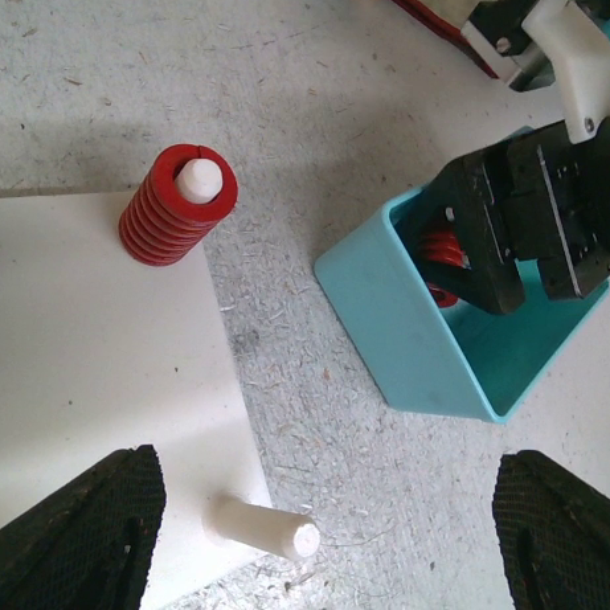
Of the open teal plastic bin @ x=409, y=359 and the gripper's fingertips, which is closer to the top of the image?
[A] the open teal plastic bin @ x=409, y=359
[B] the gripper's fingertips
A
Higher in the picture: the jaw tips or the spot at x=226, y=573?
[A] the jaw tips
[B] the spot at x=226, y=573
A
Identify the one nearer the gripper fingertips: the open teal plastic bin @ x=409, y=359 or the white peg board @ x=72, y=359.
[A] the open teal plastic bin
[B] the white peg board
B
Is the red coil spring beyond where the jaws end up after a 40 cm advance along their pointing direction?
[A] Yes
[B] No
B
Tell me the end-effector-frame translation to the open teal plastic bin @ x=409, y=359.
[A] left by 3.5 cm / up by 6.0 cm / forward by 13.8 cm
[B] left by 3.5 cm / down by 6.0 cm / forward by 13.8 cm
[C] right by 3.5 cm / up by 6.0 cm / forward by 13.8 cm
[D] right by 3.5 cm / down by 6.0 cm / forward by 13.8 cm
D
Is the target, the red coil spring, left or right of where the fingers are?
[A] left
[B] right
B
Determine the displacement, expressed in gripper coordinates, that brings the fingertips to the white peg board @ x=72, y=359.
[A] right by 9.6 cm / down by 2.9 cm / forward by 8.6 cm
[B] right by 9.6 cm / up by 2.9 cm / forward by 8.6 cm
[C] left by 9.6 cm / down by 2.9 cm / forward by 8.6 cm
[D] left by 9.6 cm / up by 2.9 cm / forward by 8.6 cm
C
